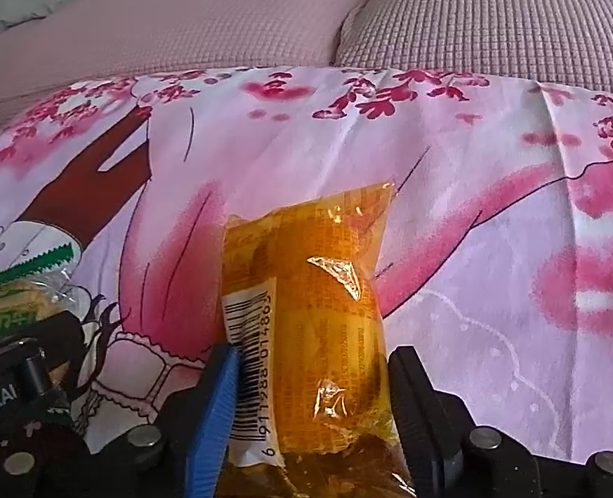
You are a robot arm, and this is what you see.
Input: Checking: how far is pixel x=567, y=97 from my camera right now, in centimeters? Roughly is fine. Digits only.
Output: 21
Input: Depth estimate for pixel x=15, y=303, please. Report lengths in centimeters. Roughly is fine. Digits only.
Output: 14
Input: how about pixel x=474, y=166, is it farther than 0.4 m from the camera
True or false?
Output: false
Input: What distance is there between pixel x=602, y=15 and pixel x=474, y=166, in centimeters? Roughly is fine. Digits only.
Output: 24
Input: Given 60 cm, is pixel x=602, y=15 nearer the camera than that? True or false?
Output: true
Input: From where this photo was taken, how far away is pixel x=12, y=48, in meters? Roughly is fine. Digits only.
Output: 0.62
